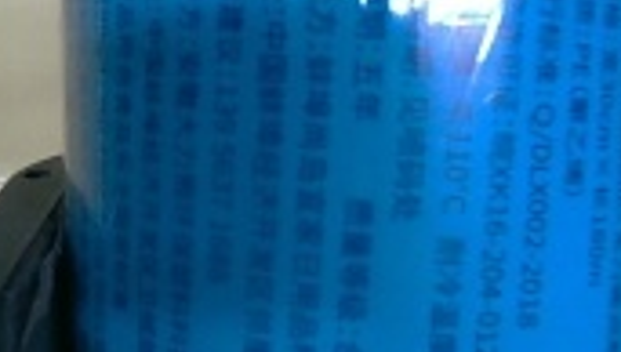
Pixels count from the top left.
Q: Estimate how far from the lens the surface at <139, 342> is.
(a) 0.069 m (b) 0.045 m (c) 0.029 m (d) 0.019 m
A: a
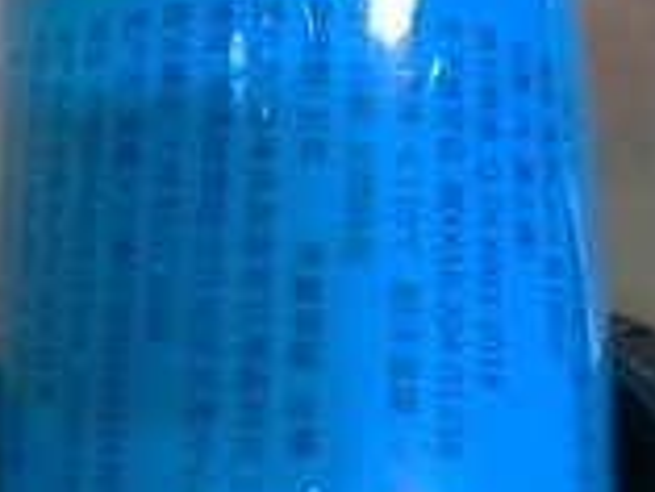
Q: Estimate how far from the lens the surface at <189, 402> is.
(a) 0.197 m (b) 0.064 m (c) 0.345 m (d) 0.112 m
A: b
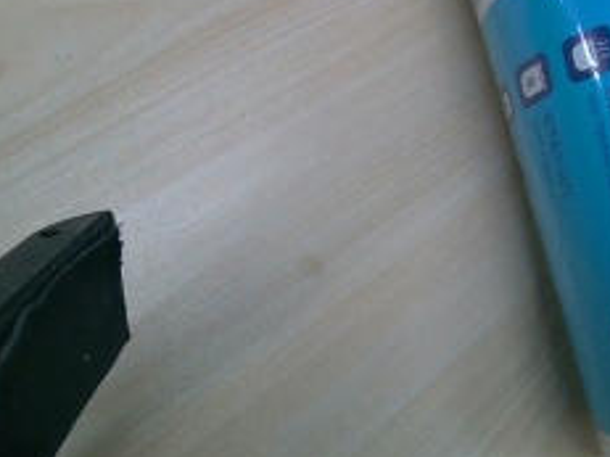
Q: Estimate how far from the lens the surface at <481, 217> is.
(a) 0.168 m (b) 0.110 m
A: a
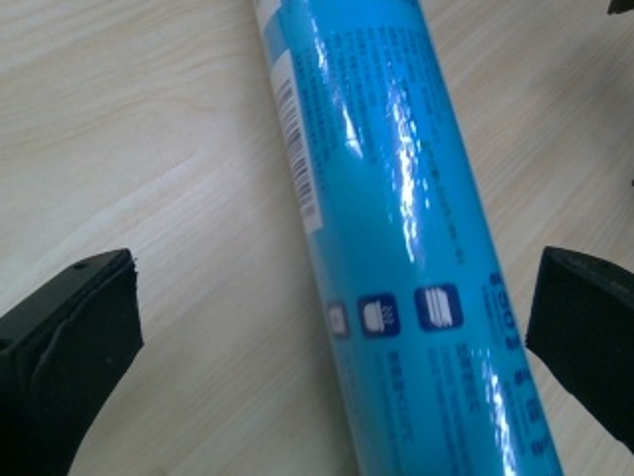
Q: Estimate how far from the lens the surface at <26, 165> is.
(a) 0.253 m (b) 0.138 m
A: b
